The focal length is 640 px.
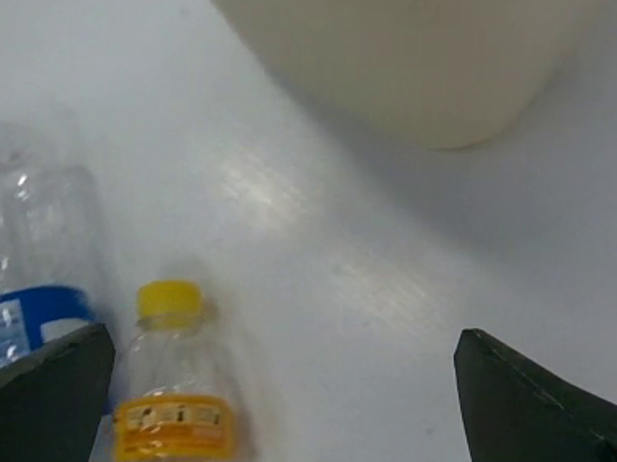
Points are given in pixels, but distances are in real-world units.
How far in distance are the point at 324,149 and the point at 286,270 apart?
0.229 ft

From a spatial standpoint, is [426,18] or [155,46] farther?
[155,46]

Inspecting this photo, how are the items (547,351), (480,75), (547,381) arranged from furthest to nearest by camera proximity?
(547,351), (480,75), (547,381)

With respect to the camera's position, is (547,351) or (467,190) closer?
(547,351)

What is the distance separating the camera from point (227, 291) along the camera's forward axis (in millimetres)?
346

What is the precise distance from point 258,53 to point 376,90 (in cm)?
9.7

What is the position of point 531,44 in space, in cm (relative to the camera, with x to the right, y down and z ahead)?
(8.8, -7.4, 25.7)

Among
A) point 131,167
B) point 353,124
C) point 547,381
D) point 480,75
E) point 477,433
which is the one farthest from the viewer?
point 131,167

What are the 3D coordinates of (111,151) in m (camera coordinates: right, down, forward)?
(-0.119, -0.048, 0.388)

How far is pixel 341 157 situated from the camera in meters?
0.350

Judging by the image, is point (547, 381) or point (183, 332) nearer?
point (547, 381)

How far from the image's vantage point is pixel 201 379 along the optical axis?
307 mm

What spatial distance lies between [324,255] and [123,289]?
11.7 centimetres

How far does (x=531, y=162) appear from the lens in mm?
324

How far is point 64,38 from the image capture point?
42.0cm

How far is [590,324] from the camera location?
0.296 metres

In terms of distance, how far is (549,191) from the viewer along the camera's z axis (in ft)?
1.043

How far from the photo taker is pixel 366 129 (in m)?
0.350

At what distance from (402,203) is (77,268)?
0.625ft

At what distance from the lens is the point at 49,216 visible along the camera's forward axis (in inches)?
15.11

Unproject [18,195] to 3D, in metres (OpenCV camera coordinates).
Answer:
(-0.163, -0.020, 0.360)

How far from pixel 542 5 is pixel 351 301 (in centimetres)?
16.2

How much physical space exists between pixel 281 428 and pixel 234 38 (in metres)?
0.226
